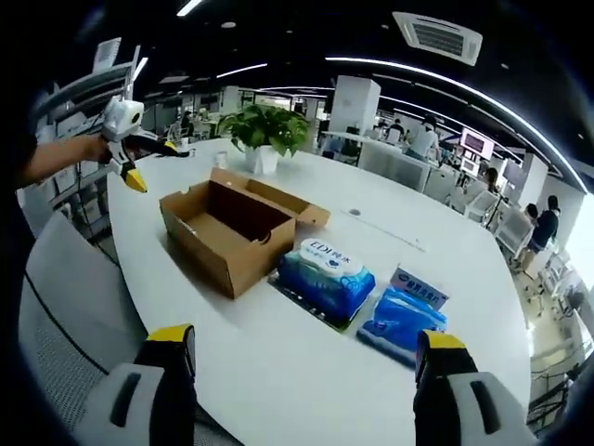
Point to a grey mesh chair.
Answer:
(65, 317)

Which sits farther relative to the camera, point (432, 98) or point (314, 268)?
point (432, 98)

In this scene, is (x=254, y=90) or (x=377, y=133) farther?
(x=254, y=90)

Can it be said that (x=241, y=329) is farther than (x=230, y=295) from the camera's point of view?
No

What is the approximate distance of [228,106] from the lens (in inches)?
199.69

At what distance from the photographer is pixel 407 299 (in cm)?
25.5

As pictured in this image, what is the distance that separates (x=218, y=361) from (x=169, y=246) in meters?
0.288

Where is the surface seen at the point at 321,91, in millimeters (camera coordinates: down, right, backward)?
(-4654, 482, -4860)

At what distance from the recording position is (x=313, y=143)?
5192 millimetres

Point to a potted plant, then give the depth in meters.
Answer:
[269,130], 0.655 meters

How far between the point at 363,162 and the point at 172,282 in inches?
49.52

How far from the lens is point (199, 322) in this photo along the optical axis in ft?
0.803

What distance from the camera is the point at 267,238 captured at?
0.989 feet

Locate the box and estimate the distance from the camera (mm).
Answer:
(219, 244), 389 mm

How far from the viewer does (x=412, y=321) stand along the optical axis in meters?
0.227

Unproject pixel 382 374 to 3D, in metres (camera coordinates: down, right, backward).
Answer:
(0.191, 0.108, -0.214)

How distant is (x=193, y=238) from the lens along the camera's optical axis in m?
0.278

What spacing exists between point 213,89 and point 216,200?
278.99 inches

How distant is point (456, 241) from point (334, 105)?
5697mm

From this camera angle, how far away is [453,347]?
6.6cm
